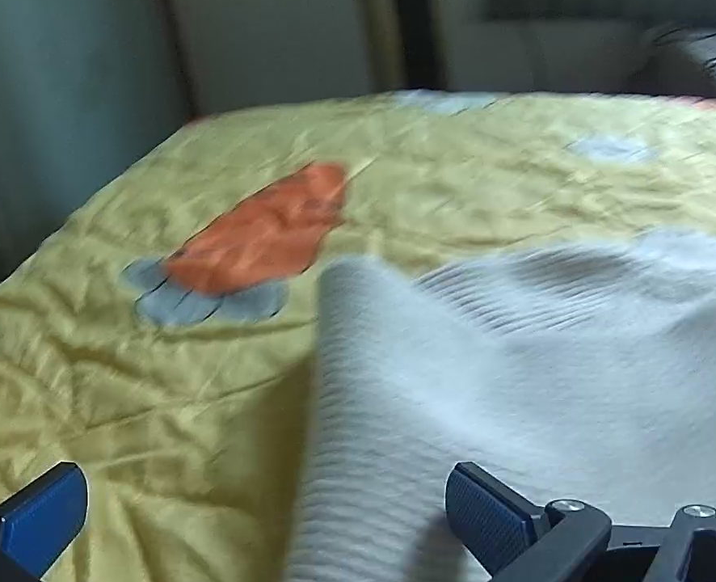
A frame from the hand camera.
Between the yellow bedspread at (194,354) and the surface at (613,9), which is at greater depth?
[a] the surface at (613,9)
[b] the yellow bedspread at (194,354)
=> [a]
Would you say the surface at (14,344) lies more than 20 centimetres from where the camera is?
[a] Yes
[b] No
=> [a]
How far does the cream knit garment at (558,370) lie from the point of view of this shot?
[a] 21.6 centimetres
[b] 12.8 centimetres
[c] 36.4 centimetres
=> [a]
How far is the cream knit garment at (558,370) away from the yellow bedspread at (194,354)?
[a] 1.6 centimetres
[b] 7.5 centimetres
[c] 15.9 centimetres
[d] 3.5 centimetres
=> [c]
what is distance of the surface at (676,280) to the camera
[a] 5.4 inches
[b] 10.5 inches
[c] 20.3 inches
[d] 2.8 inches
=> [b]
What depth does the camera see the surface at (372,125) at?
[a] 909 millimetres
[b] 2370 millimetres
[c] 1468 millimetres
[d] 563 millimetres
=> [d]
